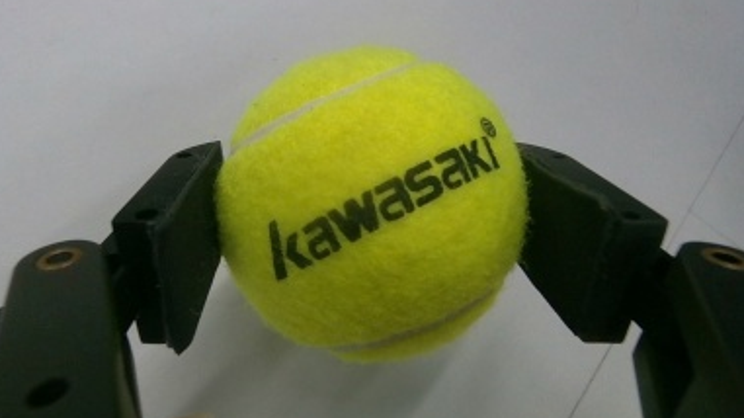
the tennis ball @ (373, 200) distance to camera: 76 millimetres
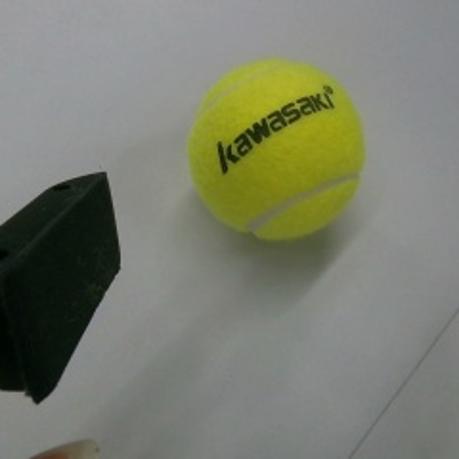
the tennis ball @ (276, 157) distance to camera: 129 millimetres
